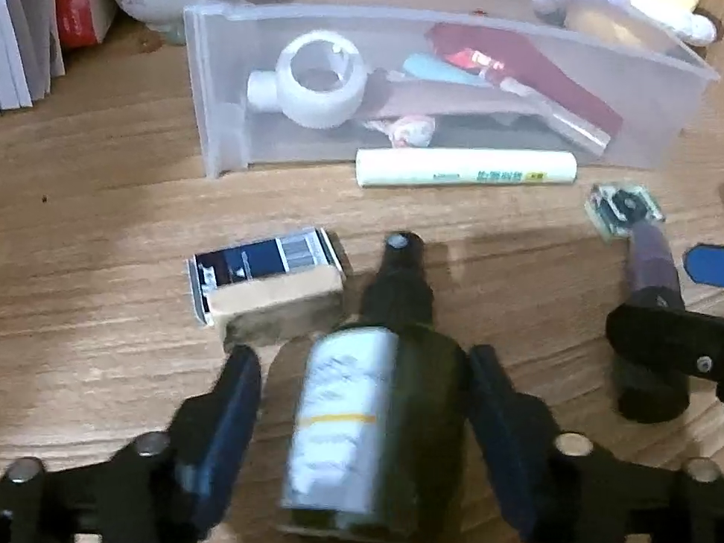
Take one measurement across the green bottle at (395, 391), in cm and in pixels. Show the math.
Real size ≈ 3.7 cm
Edge pixels: (305, 377), (463, 403)
Size in the image = √((463 − 305)² + (403 − 377)²) = 160 px
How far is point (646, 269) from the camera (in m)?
0.150
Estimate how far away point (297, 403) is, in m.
0.129
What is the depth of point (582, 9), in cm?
28.8
